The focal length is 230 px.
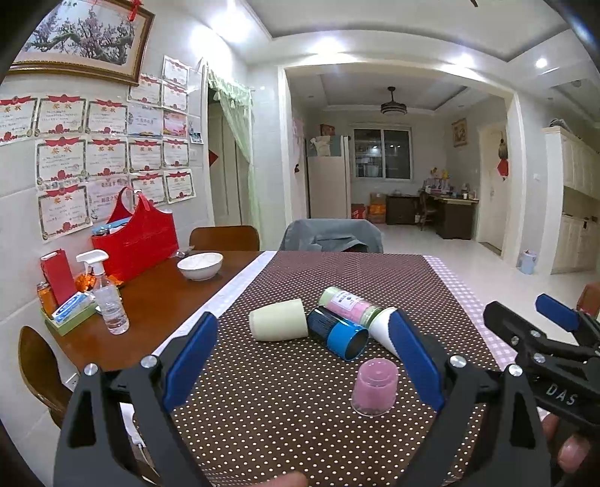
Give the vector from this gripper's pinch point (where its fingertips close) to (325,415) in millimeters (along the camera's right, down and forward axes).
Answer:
(34, 196, 133)

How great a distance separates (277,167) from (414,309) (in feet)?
7.40

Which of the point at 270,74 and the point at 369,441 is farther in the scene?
the point at 270,74

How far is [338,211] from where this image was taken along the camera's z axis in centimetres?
398.7

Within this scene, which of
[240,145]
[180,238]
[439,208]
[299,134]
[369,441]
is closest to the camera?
[369,441]

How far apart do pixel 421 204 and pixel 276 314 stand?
184.46 inches

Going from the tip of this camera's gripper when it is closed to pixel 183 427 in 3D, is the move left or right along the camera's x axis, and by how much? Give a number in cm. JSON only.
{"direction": "left", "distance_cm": 16.8}

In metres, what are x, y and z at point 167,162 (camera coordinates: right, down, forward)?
(-0.809, -0.537, 1.147)

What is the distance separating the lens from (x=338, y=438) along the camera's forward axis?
223mm

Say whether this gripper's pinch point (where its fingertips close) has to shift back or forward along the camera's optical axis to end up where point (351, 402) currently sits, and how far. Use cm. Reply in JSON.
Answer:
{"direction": "forward", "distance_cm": 14.7}

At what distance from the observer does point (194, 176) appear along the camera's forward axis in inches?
56.66

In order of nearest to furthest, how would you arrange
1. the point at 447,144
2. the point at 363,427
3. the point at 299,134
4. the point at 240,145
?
the point at 363,427 < the point at 240,145 < the point at 299,134 < the point at 447,144

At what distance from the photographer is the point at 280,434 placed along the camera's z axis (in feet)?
0.76

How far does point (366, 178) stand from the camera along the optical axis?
4808mm

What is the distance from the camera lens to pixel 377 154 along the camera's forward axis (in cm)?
461.8

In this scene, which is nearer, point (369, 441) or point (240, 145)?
point (369, 441)

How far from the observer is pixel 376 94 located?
11.248 feet

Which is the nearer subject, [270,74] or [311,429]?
[311,429]

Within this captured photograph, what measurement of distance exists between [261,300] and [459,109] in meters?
4.89

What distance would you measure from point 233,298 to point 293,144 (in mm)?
2595

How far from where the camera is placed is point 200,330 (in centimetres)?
9.6

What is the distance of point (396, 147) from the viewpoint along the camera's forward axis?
447.5 centimetres

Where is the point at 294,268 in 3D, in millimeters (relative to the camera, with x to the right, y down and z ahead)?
(-23, 60, 793)

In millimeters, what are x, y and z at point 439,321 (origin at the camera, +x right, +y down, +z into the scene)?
(313, 159, 441)

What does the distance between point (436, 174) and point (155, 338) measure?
5594 mm

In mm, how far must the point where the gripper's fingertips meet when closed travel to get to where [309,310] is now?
423

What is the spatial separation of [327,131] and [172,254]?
3.70 meters
